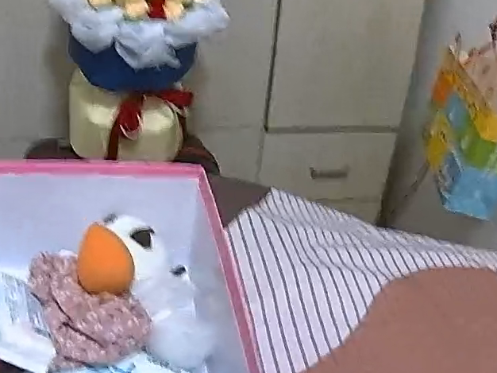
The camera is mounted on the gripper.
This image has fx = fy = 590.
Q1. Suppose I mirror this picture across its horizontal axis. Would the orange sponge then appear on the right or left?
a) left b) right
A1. a)

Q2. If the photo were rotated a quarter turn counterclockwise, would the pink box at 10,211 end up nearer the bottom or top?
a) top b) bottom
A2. b)

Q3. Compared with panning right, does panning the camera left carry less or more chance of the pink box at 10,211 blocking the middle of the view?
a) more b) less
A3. a)

